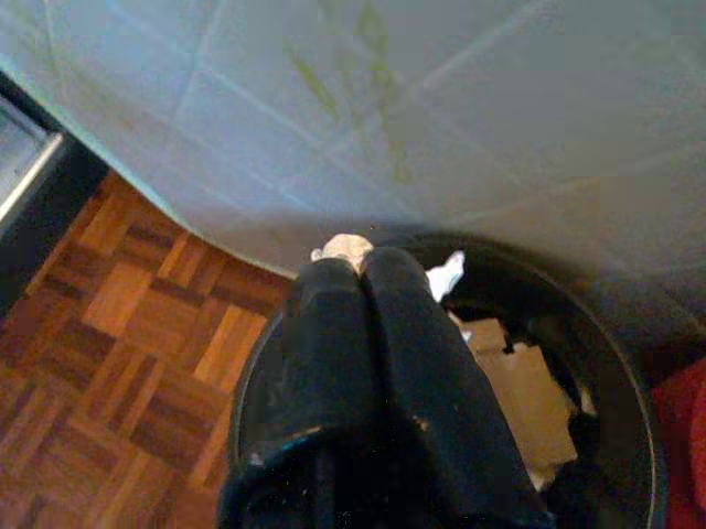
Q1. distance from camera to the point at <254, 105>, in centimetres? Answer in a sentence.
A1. The distance between the lens and the point at <254, 105> is 27.7 cm.

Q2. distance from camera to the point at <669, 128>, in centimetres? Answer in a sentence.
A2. The distance between the lens and the point at <669, 128> is 18.7 cm.

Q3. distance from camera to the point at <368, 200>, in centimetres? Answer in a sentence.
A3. The distance between the lens and the point at <368, 200> is 33.4 cm.

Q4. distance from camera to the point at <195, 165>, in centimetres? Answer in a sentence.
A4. The distance between the lens and the point at <195, 165> is 39.9 cm.

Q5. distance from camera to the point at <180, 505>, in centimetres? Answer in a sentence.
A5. The distance between the lens and the point at <180, 505> is 59.9 cm.

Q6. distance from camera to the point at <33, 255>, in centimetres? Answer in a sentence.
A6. The distance between the lens and the point at <33, 255> is 80.4 cm.

